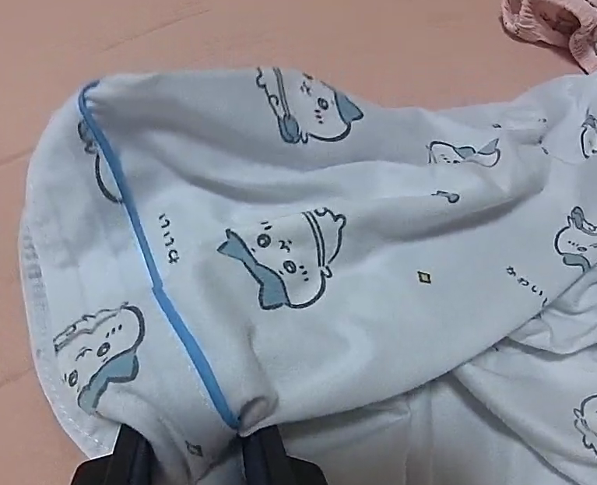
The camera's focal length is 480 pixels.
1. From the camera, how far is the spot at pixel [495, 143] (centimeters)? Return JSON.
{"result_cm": 23}
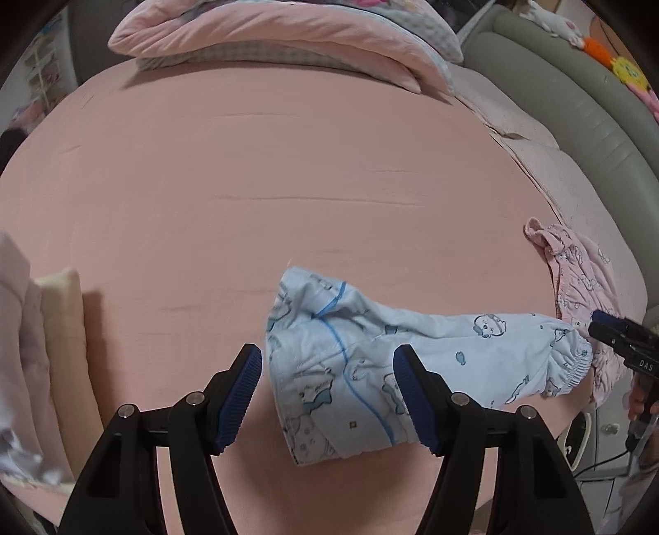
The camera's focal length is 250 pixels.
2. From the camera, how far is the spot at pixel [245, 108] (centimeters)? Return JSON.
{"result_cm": 39}
